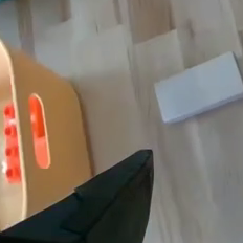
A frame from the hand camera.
Along the camera's viewing axis, the surface at (134,136) is 26.0 cm out.
The segment joining the surface at (222,8) and the surface at (125,210) has a length of 19.8 cm.
Measured point to point, the surface at (175,234) and the surface at (82,166) are 8.3 cm apart.
